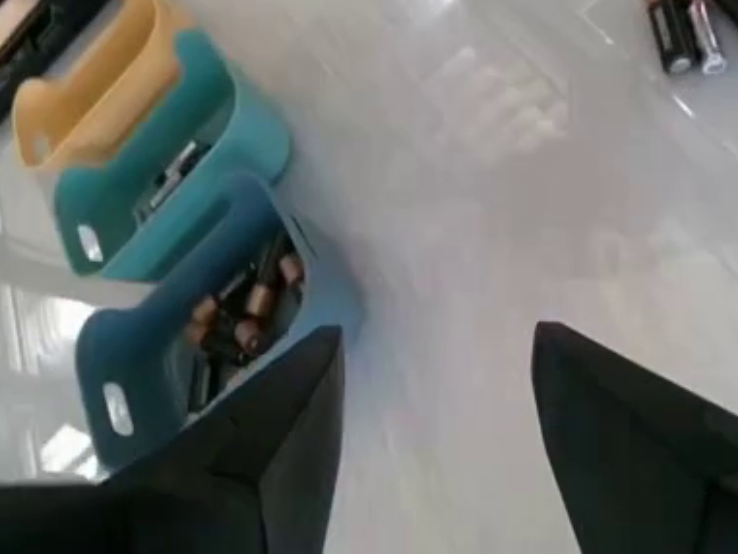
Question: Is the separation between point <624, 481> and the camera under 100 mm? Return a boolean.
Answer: true

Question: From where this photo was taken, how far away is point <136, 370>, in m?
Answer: 0.375 m

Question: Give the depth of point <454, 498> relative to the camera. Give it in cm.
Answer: 27.9 cm

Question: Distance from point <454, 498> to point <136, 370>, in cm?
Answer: 20.3 cm

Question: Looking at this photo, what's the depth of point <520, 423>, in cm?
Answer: 27.2 cm

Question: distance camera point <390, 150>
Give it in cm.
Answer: 35.1 cm

